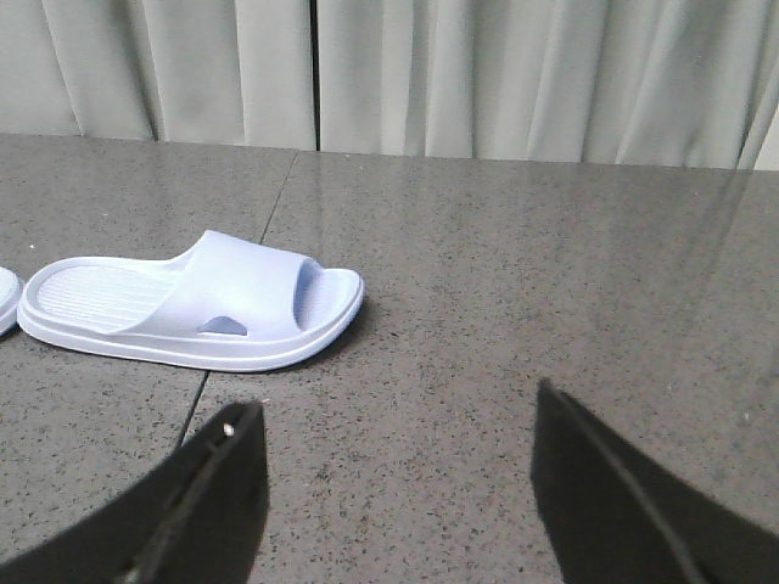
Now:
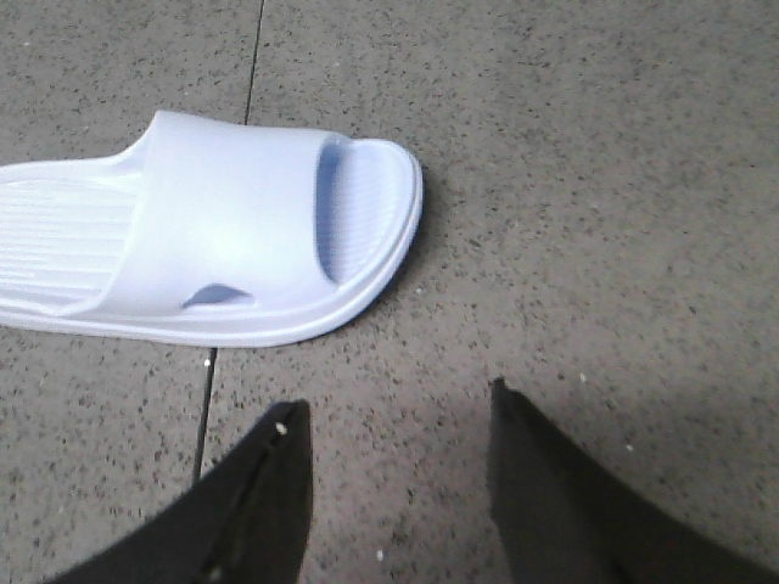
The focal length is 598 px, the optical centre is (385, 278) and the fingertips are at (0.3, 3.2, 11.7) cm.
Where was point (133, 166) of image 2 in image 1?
[176, 268]
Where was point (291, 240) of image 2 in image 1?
[277, 298]
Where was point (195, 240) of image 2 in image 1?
[218, 289]
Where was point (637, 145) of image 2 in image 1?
[501, 298]
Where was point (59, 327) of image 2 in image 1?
[100, 349]
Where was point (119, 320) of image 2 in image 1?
[149, 341]
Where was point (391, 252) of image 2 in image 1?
[339, 318]
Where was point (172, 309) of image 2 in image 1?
[191, 331]
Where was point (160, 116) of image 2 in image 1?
[208, 232]
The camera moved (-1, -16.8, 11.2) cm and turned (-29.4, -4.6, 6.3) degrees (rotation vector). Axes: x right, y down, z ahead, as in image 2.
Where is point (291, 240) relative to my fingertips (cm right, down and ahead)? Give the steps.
In image 1: (277, 298)
Lens distortion: small
Corrected for the turn = (277, 298) rotated by (29.4, 4.6, -6.3) degrees = (302, -20)
Shift in y = -20 − 240 = -260 px
Pixels from centre = -20 − 278 = -298 px
Depth = (focal length × move down − pixels from centre × move ahead) ÷ shift = (598 × (-16.8) − (-298) × 11.2) ÷ (-260) = (-10046.4 − (-3337.6)) ÷ (-260) = -6708.8 ÷ (-260) = 25.8 cm
Right of the camera = (x − centre x) × depth ÷ focal length = (291 − 385) × 25.8 ÷ 598 = -4.1 cm
Down from the camera = (y − centre y) × depth ÷ focal length = (240 − 278) × 25.8 ÷ 598 = -1.6 cm
From the fingertips = (right, down, depth) − fingertips = (-4.1, -1.6, 25.8) − (0.3, 3.2, 11.7) = (-4.4, -4.8, 14.1) cm
If I closed now, would that point be between the fingertips? no
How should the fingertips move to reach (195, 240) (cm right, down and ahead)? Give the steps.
In image 1: (218, 289)
Lens distortion: small
Corrected for the turn = (218, 289) rotated by (29.4, 4.6, -6.3) degrees = (236, -22)
Shift in y = -22 − 240 = -262 px
Pixels from centre = -22 − 278 = -300 px
Depth = (focal length × move down − pixels from centre × move ahead) ÷ shift = (598 × (-16.8) − (-300) × 11.2) ÷ (-262) = (-10046.4 − (-3360)) ÷ (-262) = -6686.4 ÷ (-262) = 25.5 cm
Right of the camera = (x − centre x) × depth ÷ focal length = (195 − 385) × 25.5 ÷ 598 = -8.1 cm
Down from the camera = (y − centre y) × depth ÷ focal length = (240 − 278) × 25.5 ÷ 598 = -1.6 cm
From the fingertips = (right, down, depth) − fingertips = (-8.1, -1.6, 25.5) − (0.3, 3.2, 11.7) = (-8.4, -4.8, 13.8) cm
If I closed now, would that point be between the fingertips? no
